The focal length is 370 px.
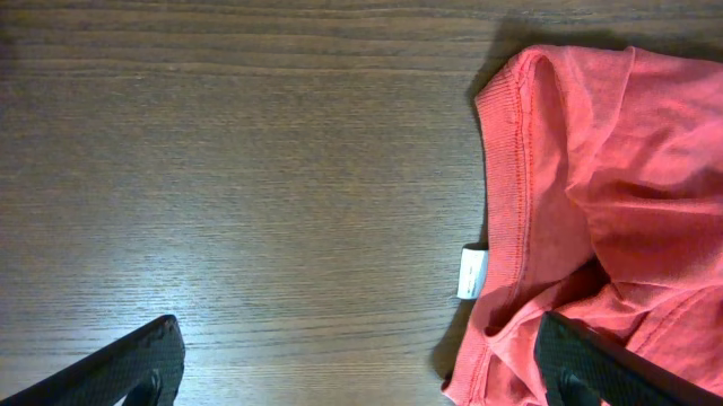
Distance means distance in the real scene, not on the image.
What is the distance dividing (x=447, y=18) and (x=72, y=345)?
280 mm

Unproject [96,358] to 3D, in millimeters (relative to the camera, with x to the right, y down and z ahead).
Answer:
(-51, 30, 70)

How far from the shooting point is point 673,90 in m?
0.156

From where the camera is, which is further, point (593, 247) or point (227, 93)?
point (593, 247)

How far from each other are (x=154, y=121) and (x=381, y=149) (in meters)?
0.107

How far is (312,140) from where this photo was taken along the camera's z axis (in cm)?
17.6

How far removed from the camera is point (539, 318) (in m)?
0.204

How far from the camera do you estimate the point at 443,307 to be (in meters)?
0.218

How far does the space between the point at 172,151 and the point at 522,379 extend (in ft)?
0.765

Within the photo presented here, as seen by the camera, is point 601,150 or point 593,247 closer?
point 601,150

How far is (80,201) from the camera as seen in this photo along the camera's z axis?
0.607 feet

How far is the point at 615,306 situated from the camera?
17.0 centimetres

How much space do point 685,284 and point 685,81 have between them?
0.291 ft

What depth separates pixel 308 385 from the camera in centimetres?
24.1

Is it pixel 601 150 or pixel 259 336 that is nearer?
pixel 601 150

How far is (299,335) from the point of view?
0.224 meters

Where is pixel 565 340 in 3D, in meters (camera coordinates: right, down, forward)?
(0.046, 0.031, 0.082)
